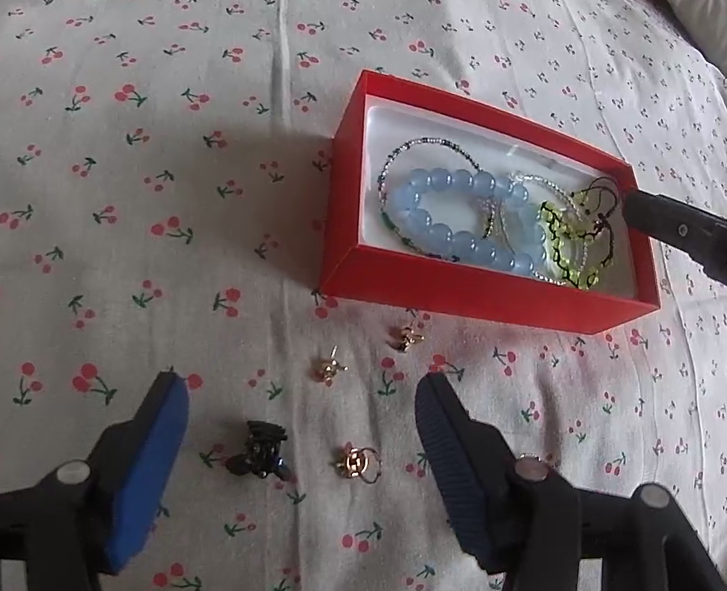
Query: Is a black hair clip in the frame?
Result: yes
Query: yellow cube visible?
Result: no
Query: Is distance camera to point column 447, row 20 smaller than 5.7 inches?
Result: no
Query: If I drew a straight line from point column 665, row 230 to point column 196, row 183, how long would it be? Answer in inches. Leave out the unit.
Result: 8.6
